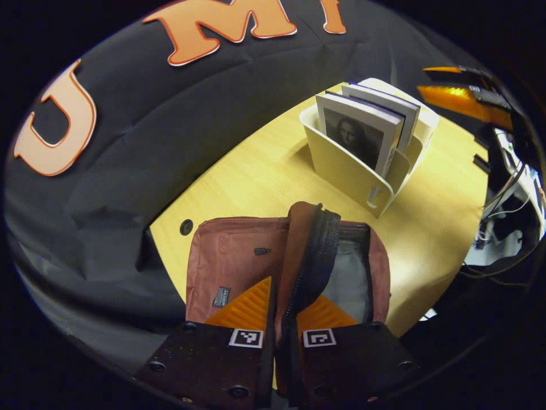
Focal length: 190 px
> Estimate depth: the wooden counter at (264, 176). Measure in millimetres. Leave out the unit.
493
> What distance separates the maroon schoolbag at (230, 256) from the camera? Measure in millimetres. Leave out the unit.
331
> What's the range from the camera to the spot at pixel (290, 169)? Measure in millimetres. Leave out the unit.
485
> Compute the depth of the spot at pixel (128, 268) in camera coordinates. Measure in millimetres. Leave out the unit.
398
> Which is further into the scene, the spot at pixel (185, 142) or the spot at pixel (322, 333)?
spot at pixel (185, 142)
